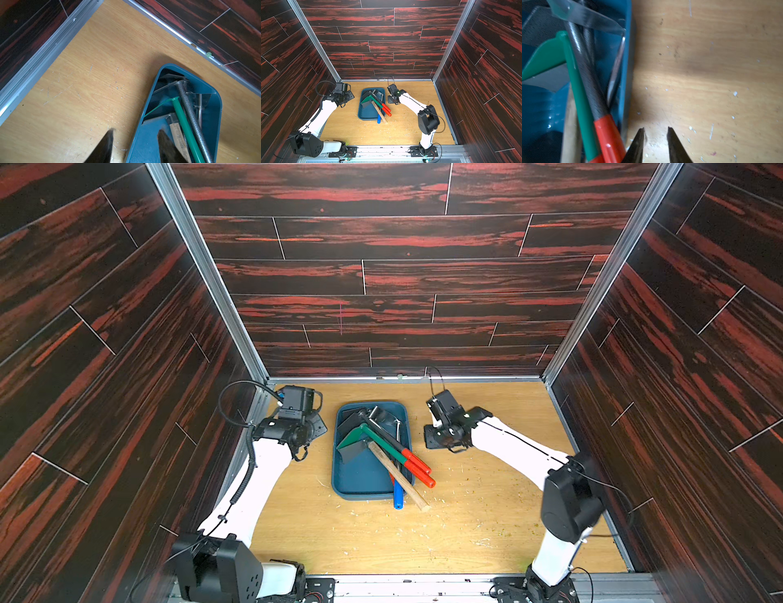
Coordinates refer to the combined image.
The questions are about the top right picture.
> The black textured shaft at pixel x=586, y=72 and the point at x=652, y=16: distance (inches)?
About 7.1 inches.
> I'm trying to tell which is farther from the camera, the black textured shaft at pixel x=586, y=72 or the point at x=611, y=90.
The point at x=611, y=90.
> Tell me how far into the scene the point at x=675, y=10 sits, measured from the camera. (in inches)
About 8.2 inches.
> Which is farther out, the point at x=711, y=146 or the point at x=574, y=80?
The point at x=711, y=146.
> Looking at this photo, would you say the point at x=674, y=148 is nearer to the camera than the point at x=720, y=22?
Yes.
